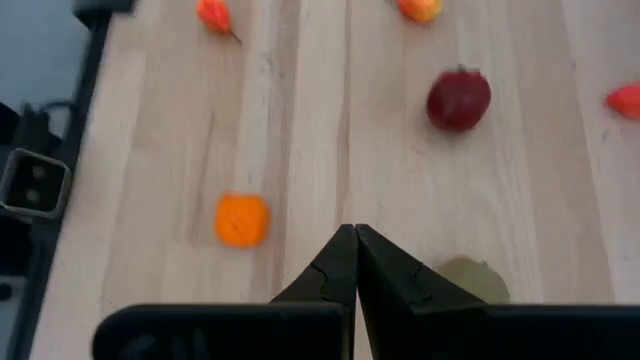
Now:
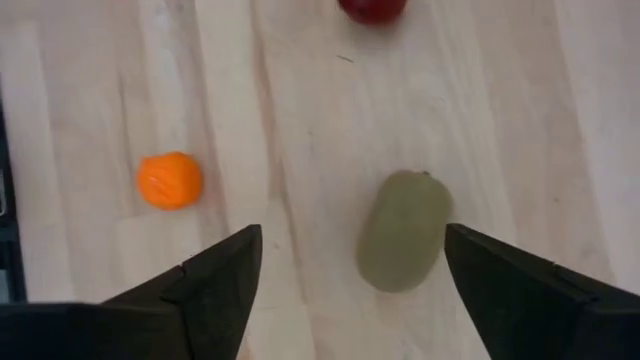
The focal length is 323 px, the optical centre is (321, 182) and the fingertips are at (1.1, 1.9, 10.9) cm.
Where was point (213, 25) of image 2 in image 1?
[309, 96]
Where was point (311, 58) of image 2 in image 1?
[388, 143]
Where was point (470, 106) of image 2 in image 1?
[517, 213]
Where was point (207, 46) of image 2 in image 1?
[299, 111]
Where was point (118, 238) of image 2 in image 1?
[165, 262]
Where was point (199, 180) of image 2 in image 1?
[266, 225]
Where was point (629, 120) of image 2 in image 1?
out of view
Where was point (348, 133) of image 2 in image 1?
[411, 212]
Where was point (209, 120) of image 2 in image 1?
[287, 173]
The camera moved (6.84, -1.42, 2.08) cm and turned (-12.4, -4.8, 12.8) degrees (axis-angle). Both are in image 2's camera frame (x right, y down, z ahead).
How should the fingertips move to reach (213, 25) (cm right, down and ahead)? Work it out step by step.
Same point in image 1: (309, 96)
Lens distortion: small
Corrected for the turn = (309, 96) rotated by (12.4, 4.8, -12.8) degrees = (307, 18)
Shift in x = 307 - 213 = 94 px
Pixels from centre = 307 - 321 = -14 px
Depth = (focal length * move right - pixels from centre * move ahead) / shift = (323 * 6.84 - (-14) * 2.08) / 94 = (2209.32 - (-29.12)) / 94 = 2238.44 / 94 = 23.8 cm
Right of the camera = (x - centre x) * depth / focal length = (213 - 321) * 23.8 / 323 = -8.0 cm
Down from the camera = (y - centre y) * depth / focal length = (25 - 182) * 23.8 / 323 = -11.6 cm
From the fingertips = (right, down, depth) - fingertips = (-8.0, -11.6, 23.8) - (1.1, 1.9, 10.9) = (-9.1, -13.5, 12.9) cm
Would the fingertips close on that exact spot? no
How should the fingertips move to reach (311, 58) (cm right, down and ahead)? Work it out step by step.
Same point in image 1: (388, 143)
Lens distortion: small
Corrected for the turn = (388, 143) rotated by (12.4, 4.8, -12.8) degrees = (402, 49)
Shift in x = 402 - 311 = 91 px
Pixels from centre = 402 - 321 = 81 px
Depth = (focal length * move right - pixels from centre * move ahead) / shift = (323 * 6.84 - 81 * 2.08) / 91 = (2209.32 - 168.48) / 91 = 2040.84 / 91 = 22.4 cm
Right of the camera = (x - centre x) * depth / focal length = (311 - 321) * 22.4 / 323 = -0.7 cm
Down from the camera = (y - centre y) * depth / focal length = (58 - 182) * 22.4 / 323 = -8.6 cm
From the fingertips = (right, down, depth) - fingertips = (-0.7, -8.6, 22.4) - (1.1, 1.9, 10.9) = (-1.8, -10.5, 11.5) cm
Would the fingertips close on that exact spot? no
